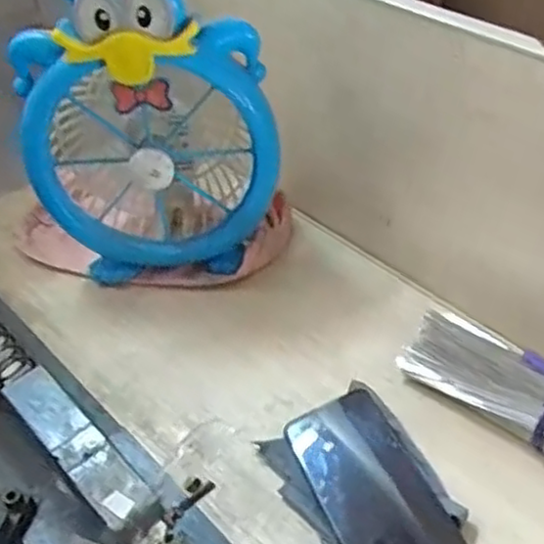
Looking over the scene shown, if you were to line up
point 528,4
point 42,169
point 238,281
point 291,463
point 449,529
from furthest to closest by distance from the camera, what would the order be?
point 528,4, point 238,281, point 42,169, point 291,463, point 449,529

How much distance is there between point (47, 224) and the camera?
0.794 metres

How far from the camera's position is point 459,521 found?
50.7 centimetres

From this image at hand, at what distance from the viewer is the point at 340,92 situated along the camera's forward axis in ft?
2.191

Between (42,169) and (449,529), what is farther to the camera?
(42,169)

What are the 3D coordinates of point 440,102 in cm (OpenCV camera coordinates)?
(14.2, -14.3, 59.5)

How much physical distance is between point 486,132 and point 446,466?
10.67 inches

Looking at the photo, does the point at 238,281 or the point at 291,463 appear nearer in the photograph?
the point at 291,463

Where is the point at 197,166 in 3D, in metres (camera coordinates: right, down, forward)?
(-0.079, -0.111, 0.760)

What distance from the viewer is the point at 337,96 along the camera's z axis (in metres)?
0.674

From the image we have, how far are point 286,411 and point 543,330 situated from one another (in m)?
0.235

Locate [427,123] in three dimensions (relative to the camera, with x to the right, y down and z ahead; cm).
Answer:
(13.6, -13.0, 62.3)

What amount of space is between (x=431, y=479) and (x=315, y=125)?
36.6cm

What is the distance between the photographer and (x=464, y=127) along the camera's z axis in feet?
1.937

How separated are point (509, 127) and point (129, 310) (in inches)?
15.31

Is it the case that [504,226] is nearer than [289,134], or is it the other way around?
[504,226]

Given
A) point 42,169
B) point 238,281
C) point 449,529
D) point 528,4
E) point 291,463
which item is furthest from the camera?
point 528,4

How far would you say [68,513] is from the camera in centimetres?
48.6

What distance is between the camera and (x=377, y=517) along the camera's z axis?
1.663ft

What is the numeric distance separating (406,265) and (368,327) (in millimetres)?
83

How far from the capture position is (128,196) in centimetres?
73.0

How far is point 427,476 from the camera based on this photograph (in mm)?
529

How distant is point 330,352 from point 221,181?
0.769 feet
